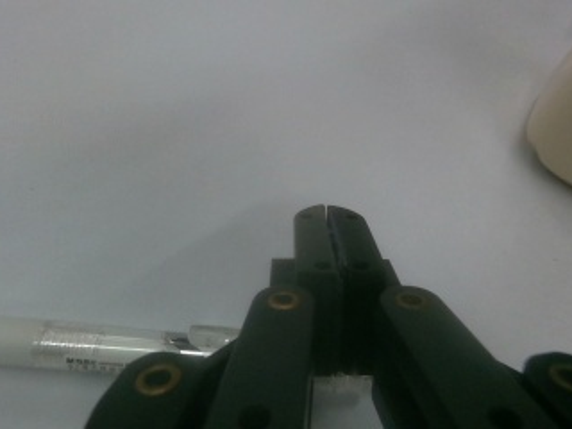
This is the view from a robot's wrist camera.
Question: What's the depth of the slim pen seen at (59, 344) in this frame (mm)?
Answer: 102mm

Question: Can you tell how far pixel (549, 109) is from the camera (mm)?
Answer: 144mm

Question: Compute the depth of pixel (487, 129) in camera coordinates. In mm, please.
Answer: 168mm

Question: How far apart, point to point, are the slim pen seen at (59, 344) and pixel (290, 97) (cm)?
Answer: 11.9cm

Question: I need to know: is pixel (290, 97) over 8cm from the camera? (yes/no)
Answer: yes

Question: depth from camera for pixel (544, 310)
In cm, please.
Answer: 12.9cm

